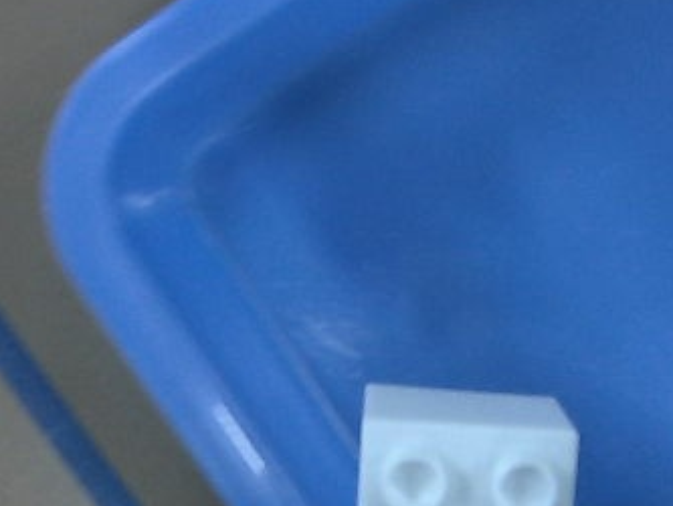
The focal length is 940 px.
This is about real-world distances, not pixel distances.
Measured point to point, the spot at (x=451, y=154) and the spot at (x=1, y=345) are 0.13 m apart.
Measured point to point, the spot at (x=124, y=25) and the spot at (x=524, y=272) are 0.12 m apart.
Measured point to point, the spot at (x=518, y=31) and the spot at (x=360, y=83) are 0.04 m apart.
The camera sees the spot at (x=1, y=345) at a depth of 0.26 m.
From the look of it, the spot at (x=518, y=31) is 0.23 m from the camera.
